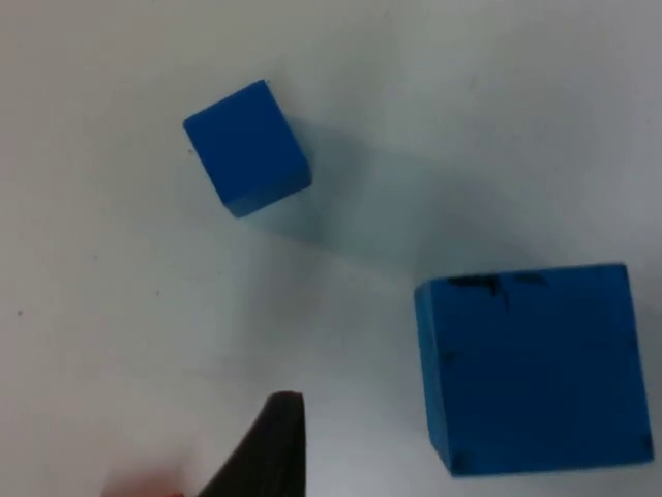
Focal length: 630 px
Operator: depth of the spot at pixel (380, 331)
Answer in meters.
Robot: The spot at pixel (380, 331) sits about 0.21 meters away.
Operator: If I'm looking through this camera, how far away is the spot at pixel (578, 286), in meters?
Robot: Around 0.16 meters.
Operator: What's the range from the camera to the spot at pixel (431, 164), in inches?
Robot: 8 inches from the camera.
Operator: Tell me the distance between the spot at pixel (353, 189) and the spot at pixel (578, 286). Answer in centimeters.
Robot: They're about 8 centimeters apart.
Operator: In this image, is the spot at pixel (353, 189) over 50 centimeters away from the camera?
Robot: no
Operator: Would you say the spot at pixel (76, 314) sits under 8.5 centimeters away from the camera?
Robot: no
